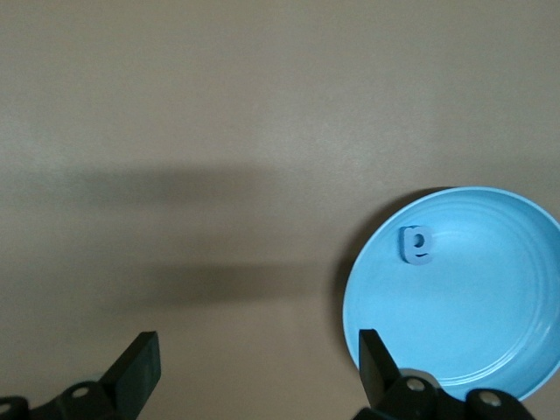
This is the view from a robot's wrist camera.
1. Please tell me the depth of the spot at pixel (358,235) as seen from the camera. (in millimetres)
286 mm
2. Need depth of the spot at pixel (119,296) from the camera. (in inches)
11.2 in
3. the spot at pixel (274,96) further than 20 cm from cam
Yes
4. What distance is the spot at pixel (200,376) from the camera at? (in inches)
11.6 in
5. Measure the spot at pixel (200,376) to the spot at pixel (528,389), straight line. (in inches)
10.9 in
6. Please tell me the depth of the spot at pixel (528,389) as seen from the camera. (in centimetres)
28.1 cm
